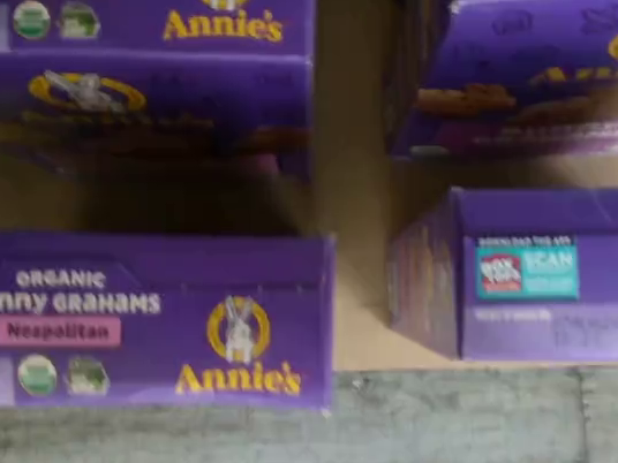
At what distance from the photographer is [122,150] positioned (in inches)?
11.40

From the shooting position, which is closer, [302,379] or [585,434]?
[302,379]

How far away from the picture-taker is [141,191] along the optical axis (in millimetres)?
386

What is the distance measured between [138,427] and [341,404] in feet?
0.42

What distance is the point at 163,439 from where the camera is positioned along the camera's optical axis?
441 millimetres

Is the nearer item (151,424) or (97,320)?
(97,320)

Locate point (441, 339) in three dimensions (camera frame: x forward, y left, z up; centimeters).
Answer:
(20.5, -3.9, -3.2)

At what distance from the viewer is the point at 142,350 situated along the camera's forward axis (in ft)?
0.57

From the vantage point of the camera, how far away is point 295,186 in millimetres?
386

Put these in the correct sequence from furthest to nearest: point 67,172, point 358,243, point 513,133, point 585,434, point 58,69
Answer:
1. point 585,434
2. point 358,243
3. point 67,172
4. point 513,133
5. point 58,69

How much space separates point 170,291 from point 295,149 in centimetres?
12.5

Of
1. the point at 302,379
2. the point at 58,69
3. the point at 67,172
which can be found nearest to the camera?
the point at 302,379

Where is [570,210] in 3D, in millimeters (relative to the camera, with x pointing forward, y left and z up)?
(179, -66, 5)

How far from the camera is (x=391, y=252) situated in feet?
1.14

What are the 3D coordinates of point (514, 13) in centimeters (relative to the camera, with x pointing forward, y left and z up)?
(19.6, -5.7, 6.1)

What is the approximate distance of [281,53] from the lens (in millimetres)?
185

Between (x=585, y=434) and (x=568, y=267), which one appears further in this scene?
(x=585, y=434)

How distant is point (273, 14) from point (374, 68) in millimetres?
217

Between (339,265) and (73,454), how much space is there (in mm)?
215

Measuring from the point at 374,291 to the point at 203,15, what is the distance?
0.22 metres

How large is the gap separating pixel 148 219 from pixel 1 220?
0.08 meters

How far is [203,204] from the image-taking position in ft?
1.26

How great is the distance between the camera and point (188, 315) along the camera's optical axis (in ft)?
0.57
